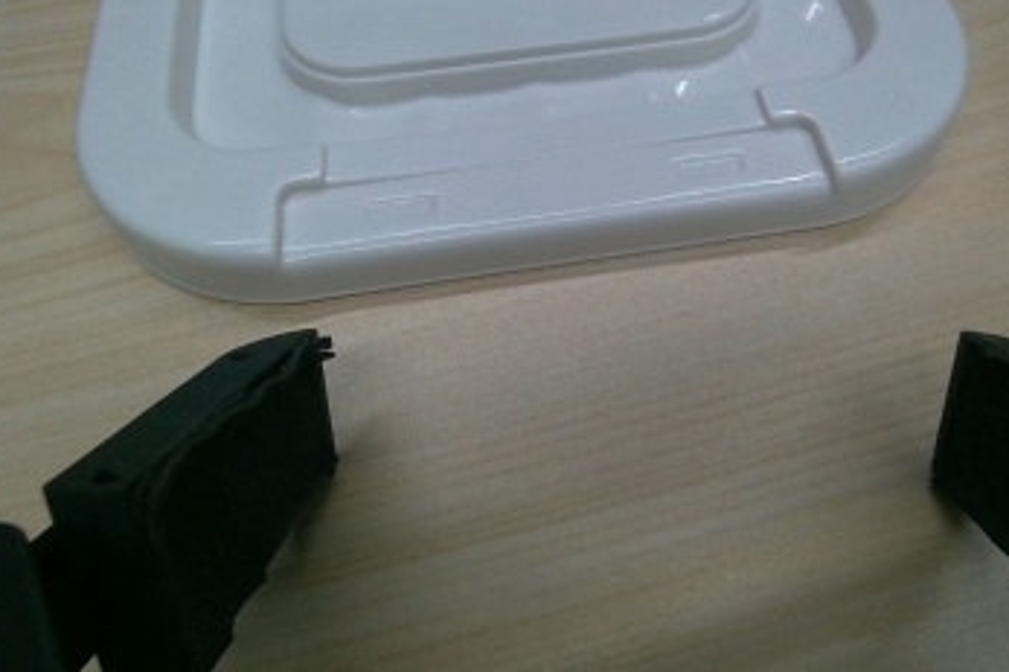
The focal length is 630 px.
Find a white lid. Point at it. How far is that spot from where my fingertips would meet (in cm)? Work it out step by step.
Where the fingertips would meet: at (629, 365), depth ≈ 11.4 cm
White lid: at (527, 135), depth ≈ 11.7 cm
Ahead = object depth - fingertip depth = 11.7 - 11.4 = 0.3 cm
Right of the fingertips ≈ -1.9 cm
Down from the fingertips ≈ -4.2 cm
Distance = sqrt(ahead^2 + right^2 + down^2) = sqrt(0.3^2 + (-1.9)^2 + (-4.2)^2) = 4.6 cm
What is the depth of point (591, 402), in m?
0.105
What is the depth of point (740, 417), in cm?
10.3
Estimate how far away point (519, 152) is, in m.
0.115
